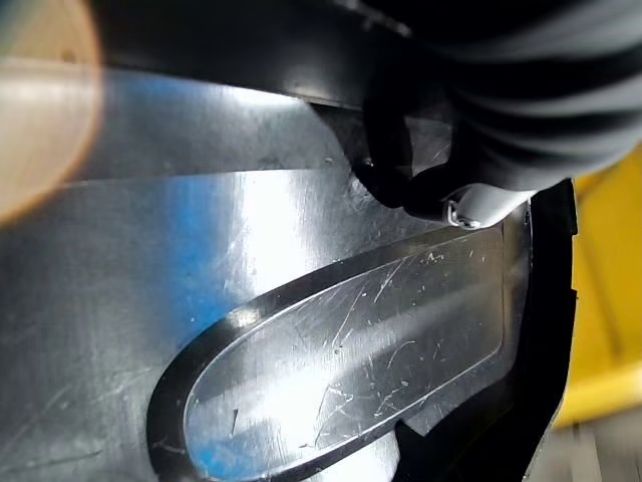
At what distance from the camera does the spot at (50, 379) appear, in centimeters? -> It's roughly 6.5 centimeters from the lens.
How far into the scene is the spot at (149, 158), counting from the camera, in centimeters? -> Depth: 7.3 centimeters.
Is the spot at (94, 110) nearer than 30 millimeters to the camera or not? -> No.
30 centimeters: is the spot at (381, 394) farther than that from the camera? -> No.
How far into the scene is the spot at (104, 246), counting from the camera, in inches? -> Maybe 2.7 inches.
